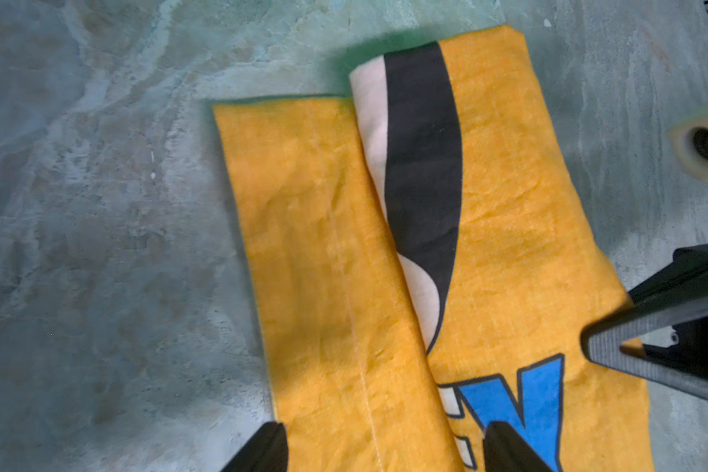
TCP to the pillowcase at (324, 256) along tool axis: 2.9 in
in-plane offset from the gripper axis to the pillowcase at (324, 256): Left by 1.3 in, up by 0.9 in
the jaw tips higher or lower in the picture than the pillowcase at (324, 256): Lower
